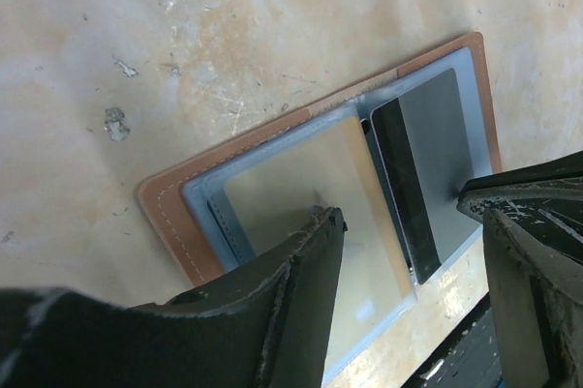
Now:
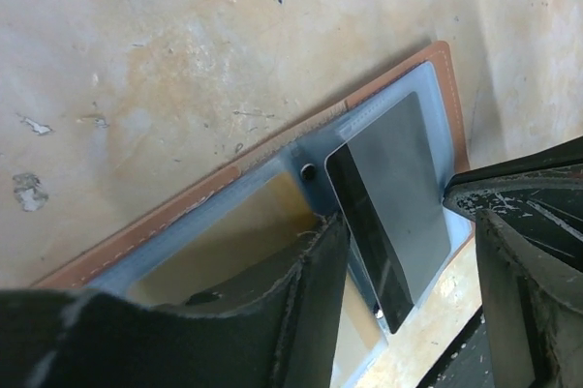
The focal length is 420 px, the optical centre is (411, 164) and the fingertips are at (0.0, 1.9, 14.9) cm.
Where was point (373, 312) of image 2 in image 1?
[407, 264]
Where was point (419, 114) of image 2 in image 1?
[456, 88]
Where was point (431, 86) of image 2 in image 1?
[467, 68]
